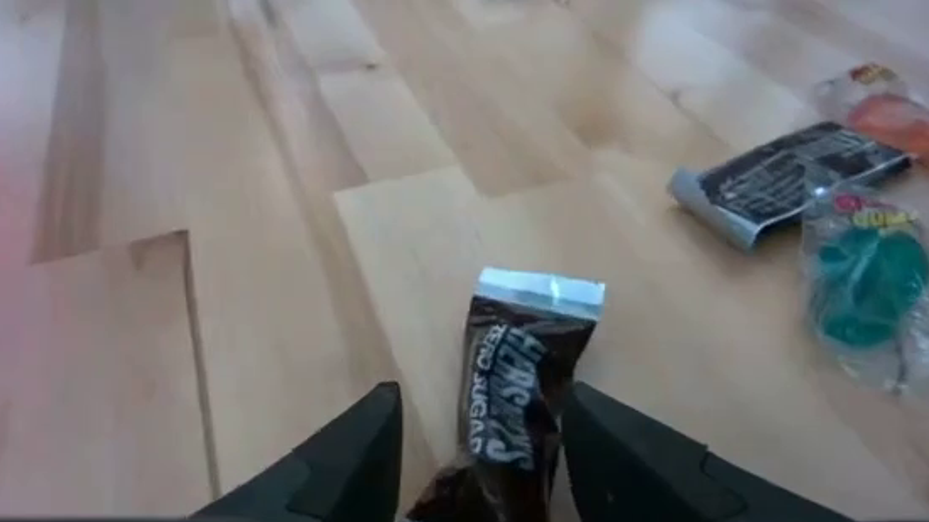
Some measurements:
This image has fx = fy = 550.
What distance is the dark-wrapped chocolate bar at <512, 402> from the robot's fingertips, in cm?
approx. 0.6cm
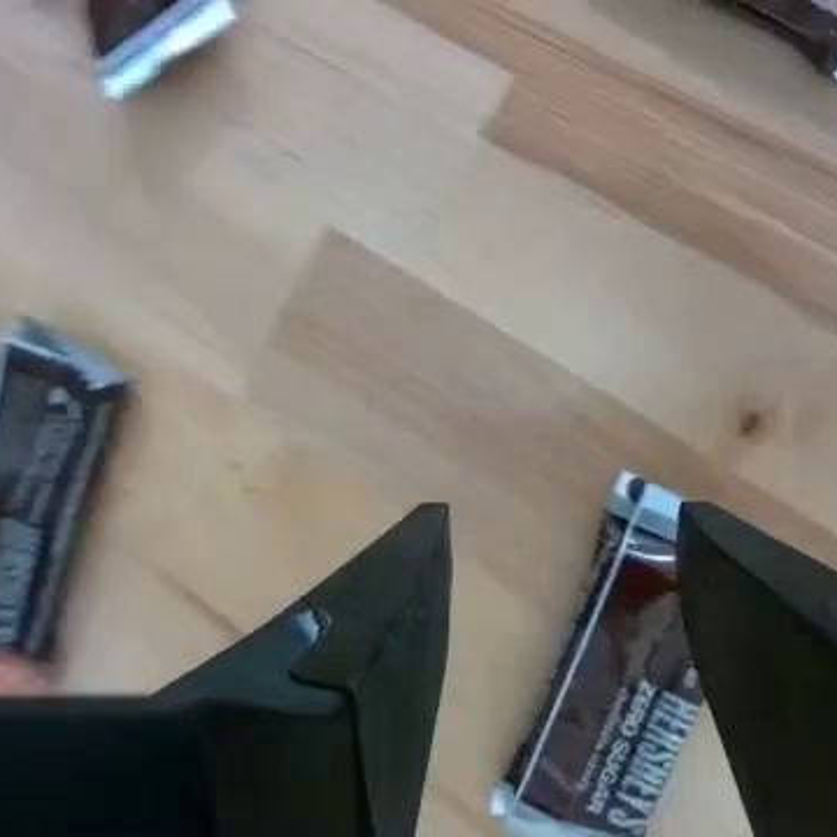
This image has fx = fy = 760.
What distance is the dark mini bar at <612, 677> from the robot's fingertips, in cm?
approx. 5.3cm
